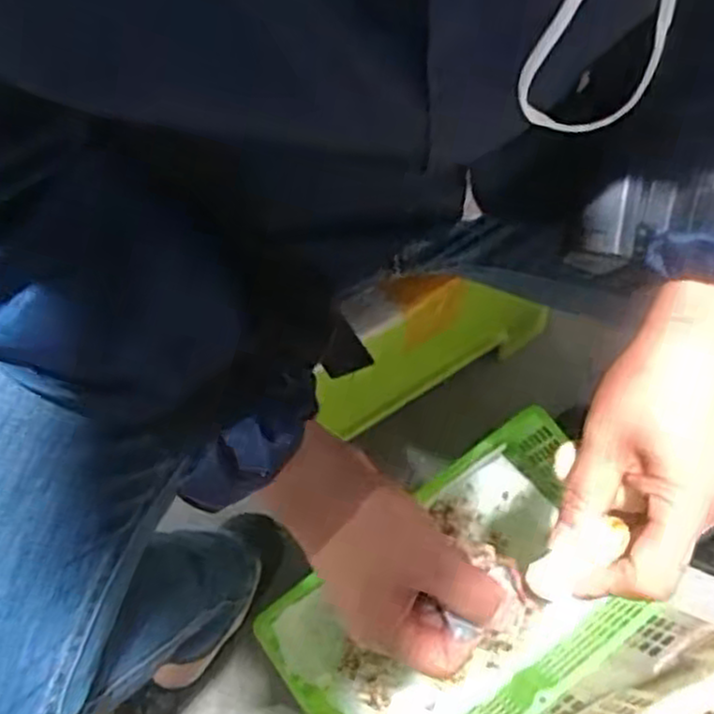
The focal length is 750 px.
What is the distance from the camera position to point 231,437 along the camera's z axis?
0.331 metres

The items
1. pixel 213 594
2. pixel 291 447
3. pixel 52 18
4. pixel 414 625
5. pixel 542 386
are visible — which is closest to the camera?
pixel 52 18

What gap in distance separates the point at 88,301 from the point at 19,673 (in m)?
0.168

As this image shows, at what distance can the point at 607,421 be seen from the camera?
0.358 m

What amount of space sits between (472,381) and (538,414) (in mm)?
140

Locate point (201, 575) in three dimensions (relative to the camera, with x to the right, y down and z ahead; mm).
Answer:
(-117, 165, 557)

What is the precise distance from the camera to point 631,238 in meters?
0.373

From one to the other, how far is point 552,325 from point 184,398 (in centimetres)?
59.3

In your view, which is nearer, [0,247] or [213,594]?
[0,247]

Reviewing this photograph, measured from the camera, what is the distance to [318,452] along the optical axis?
0.351 metres

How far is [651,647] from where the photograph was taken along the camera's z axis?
2.082 feet

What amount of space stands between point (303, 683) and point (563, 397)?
1.369 feet

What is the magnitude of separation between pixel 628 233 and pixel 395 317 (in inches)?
8.17

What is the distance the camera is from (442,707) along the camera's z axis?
72.1 centimetres

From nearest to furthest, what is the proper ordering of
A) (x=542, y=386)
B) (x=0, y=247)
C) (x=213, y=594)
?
(x=0, y=247)
(x=213, y=594)
(x=542, y=386)

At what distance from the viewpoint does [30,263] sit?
30.5cm

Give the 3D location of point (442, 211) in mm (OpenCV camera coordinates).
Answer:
(44, -74, 388)

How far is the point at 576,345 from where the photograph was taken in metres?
0.851

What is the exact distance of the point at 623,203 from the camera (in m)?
0.375

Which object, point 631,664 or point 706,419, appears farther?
point 631,664

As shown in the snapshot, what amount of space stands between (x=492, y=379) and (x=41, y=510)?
0.588 m

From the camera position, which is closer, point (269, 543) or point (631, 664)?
point (631, 664)

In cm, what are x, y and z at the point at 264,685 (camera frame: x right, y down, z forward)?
(-9.2, 32.7, 73.4)
